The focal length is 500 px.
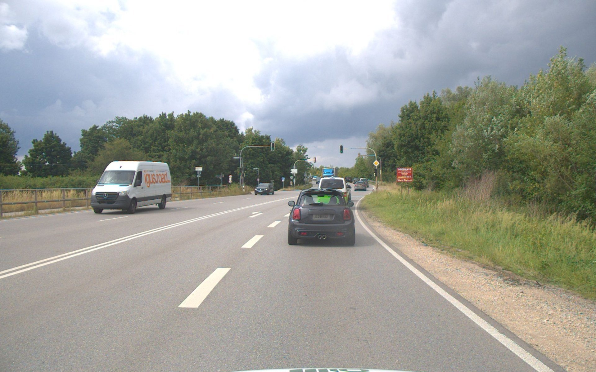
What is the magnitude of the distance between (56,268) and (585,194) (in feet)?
49.8

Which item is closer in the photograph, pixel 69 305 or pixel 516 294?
pixel 69 305

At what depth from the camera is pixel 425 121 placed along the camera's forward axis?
55.2 meters

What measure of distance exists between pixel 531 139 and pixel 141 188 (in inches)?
735

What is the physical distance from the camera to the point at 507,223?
13408 millimetres

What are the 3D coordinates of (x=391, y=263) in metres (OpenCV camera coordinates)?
(1.77, 1.52, 9.96)

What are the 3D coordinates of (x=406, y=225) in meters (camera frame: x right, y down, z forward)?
(3.90, 1.52, 18.84)

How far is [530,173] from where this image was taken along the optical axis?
796 inches

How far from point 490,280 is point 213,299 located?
15.8 feet

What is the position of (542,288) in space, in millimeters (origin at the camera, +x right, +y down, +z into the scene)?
(3850, 1625, 8069)

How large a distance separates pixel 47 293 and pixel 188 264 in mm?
3008

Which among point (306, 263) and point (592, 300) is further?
point (306, 263)

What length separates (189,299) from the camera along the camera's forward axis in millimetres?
6667

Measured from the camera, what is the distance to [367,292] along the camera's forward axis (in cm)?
733

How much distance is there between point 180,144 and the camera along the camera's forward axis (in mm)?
62686

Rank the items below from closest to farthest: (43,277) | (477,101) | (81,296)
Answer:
(81,296) → (43,277) → (477,101)

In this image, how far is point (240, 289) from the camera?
7392 millimetres

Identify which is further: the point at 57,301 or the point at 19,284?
the point at 19,284

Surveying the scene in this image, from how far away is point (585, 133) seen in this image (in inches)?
633

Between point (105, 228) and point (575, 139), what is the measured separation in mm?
16261

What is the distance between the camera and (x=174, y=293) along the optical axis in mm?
7045

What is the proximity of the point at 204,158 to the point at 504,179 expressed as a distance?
4770 centimetres

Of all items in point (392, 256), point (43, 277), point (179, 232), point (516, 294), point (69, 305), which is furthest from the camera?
point (179, 232)
